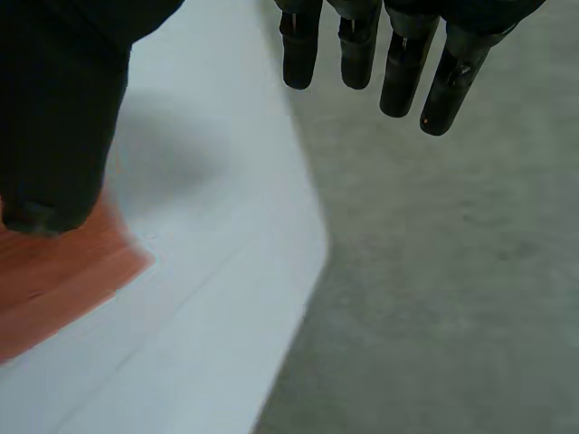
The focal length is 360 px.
dist pixel x=249, y=400 to pixel x=517, y=187 (m): 0.428
pixel x=545, y=342–pixel x=562, y=270 distance (m): 0.122
estimated depth of pixel x=562, y=270 (m): 0.486
lens-to-pixel x=528, y=80 distance (m): 0.424
pixel x=517, y=187 camera range (m): 0.469
depth to pixel x=249, y=400 (m): 0.271
pixel x=555, y=155 distance from lens (m): 0.442
